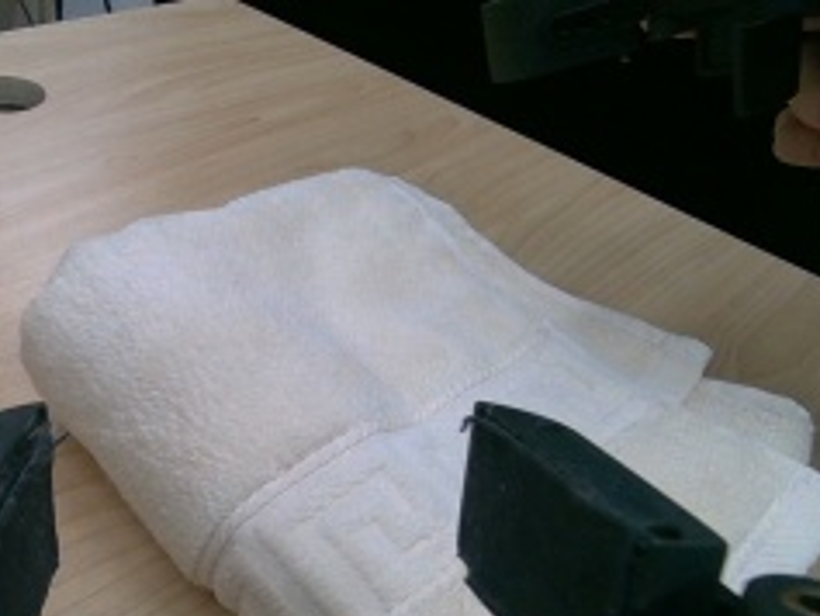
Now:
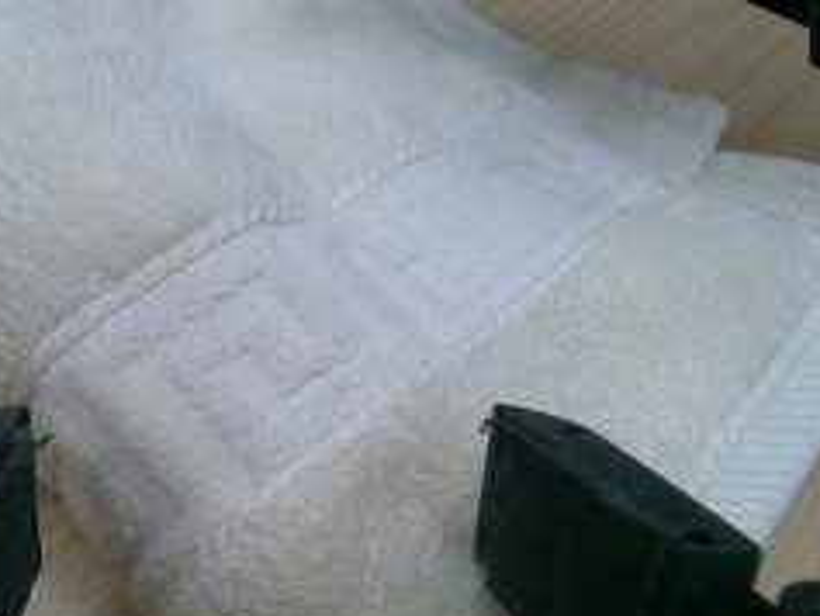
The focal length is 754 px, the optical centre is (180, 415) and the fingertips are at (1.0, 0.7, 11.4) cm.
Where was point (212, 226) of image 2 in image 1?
[348, 433]
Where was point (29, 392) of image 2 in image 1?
[226, 540]
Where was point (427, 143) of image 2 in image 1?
[486, 370]
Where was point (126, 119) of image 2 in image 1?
[288, 357]
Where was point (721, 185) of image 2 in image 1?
[705, 407]
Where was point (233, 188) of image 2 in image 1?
[360, 407]
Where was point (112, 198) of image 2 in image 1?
[283, 413]
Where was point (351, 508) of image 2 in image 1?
out of view
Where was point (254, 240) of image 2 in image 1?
[375, 443]
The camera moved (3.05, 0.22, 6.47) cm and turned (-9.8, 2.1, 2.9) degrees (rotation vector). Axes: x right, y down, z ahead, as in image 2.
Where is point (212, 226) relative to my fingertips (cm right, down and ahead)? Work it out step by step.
Same point in image 1: (348, 433)
Lens distortion: small
Corrected for the turn = (348, 433) rotated by (9.8, -2.1, -2.9) degrees = (318, 296)
Shift in x = 318 - 212 = 106 px
Pixels from centre = 318 - 180 = 138 px
Depth = (focal length * move right - pixels from centre * move ahead) / shift = (754 * 3.05 - 138 * 6.47) / 106 = (2299.7 - 892.86) / 106 = 1406.84 / 106 = 13.3 cm
Right of the camera = (x - centre x) * depth / focal length = (212 - 180) * 13.3 / 754 = 0.6 cm
Down from the camera = (y - centre y) * depth / focal length = (226 - 415) * 13.3 / 754 = -3.3 cm
Offset = (right, down, depth) - fingertips = (0.6, -3.3, 13.3) - (1.0, 0.7, 11.4) = (-0.4, -4.0, 1.9) cm
Between the fingers? no
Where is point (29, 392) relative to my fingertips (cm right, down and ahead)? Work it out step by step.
Same point in image 1: (226, 540)
Lens distortion: small
Corrected for the turn = (226, 540) rotated by (9.8, -2.1, -2.9) degrees = (201, 408)
Shift in x = 201 - 29 = 172 px
Pixels from centre = 201 - 180 = 21 px
Depth = (focal length * move right - pixels from centre * move ahead) / shift = (754 * 3.05 - 21 * 6.47) / 172 = (2299.7 - 135.87) / 172 = 2163.83 / 172 = 12.6 cm
Right of the camera = (x - centre x) * depth / focal length = (29 - 180) * 12.6 / 754 = -2.5 cm
Down from the camera = (y - centre y) * depth / focal length = (392 - 415) * 12.6 / 754 = -0.4 cm
Offset = (right, down, depth) - fingertips = (-2.5, -0.4, 12.6) - (1.0, 0.7, 11.4) = (-3.5, -1.1, 1.2) cm
Between the fingers? no
